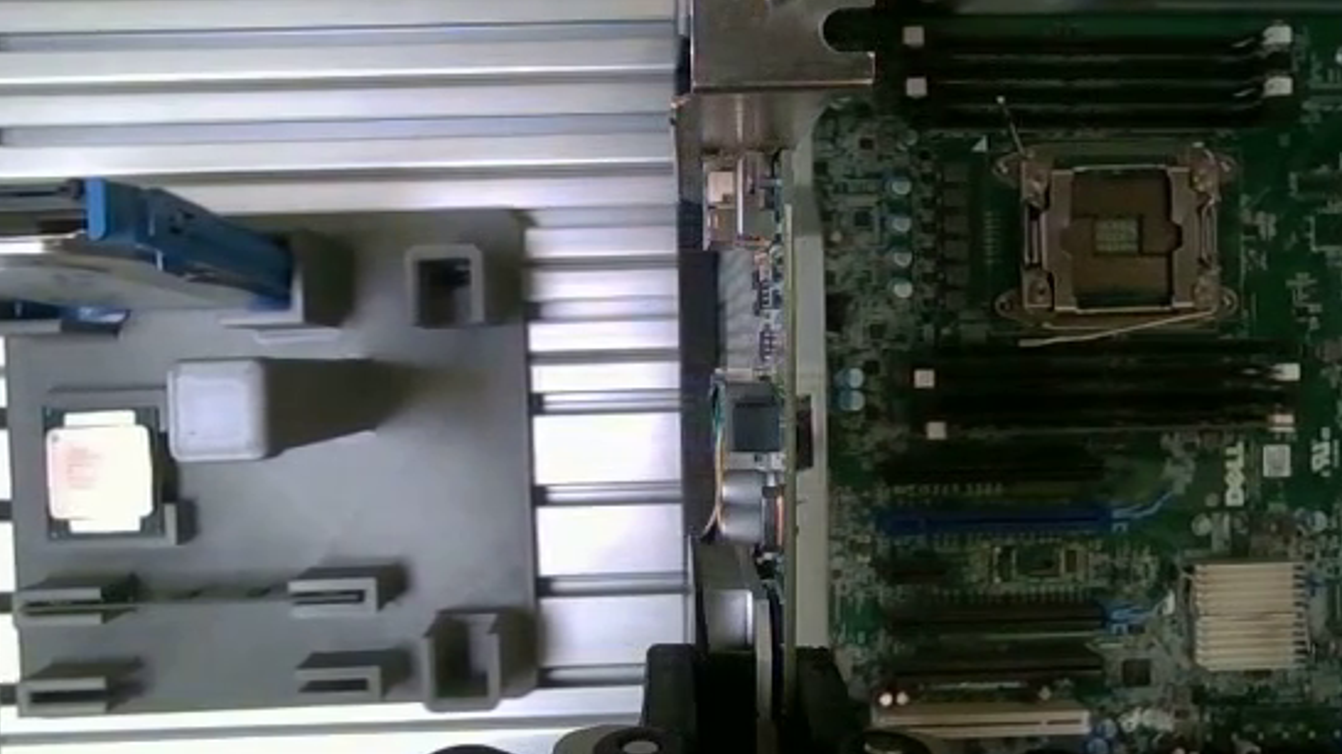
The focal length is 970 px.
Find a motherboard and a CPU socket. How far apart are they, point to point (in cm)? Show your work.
Motherboard: pixel (1144, 293), depth ≈ 39.6 cm
CPU socket: pixel (1117, 222), depth ≈ 39.4 cm
Offset across the image ≈ 3.1 cm
Depth offset = 39.6 - 39.4 = 0.2 cm
Straight-line distance = sqrt(offset across the image^2 + depth offset^2) = sqrt(3.1^2 + 0.2^2) = 3.1 cm
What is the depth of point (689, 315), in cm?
39.5
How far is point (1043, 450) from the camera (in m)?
0.40
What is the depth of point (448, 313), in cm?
39.1
